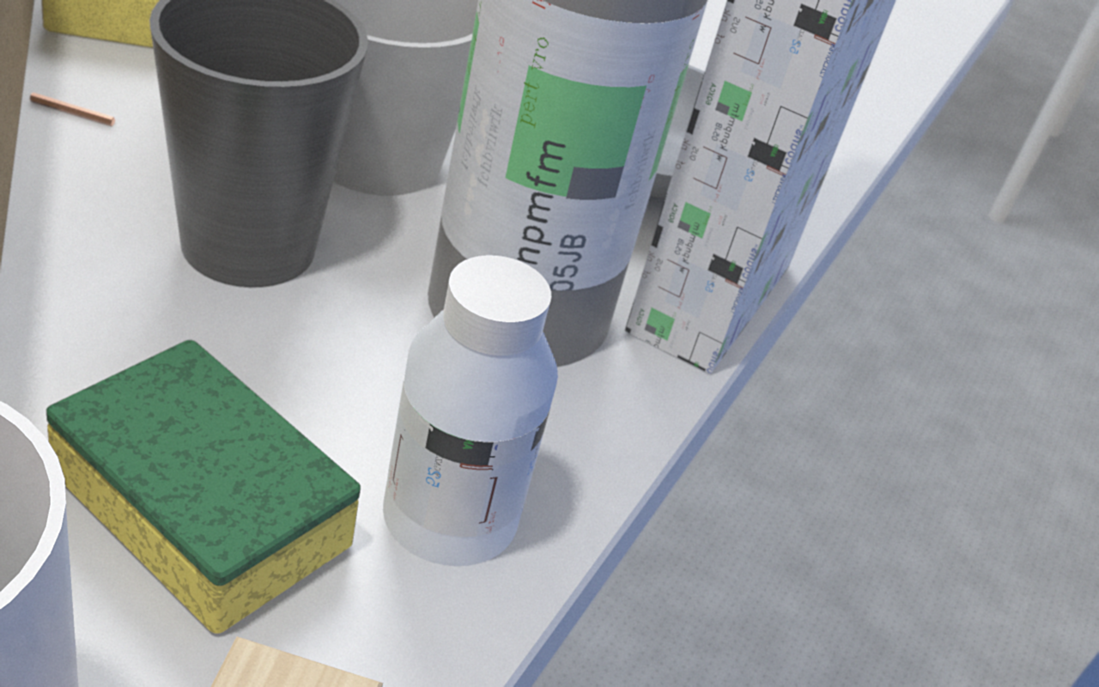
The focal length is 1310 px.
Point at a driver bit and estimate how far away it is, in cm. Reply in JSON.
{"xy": [72, 109], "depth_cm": 57.0}
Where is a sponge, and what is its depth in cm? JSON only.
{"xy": [203, 482], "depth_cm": 39.5}
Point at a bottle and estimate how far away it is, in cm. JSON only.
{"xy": [471, 415], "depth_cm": 38.3}
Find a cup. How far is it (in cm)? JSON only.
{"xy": [405, 93], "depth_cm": 52.9}
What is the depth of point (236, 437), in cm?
41.1
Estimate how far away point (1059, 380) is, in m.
1.863
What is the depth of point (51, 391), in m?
0.450
